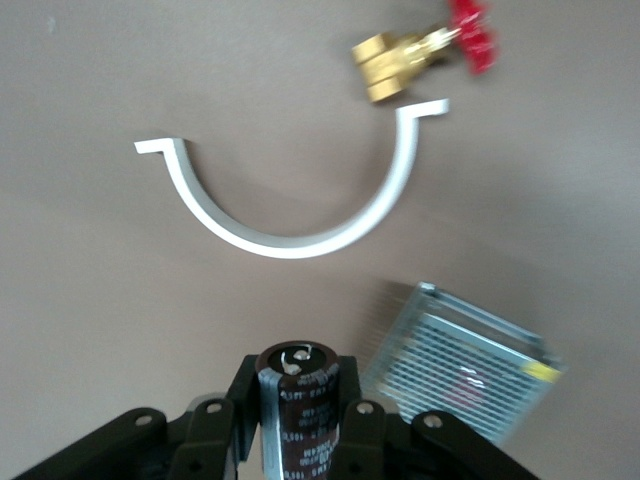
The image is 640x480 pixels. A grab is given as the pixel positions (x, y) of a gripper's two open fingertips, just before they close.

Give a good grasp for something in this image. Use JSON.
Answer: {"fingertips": [[302, 222], [308, 261]]}

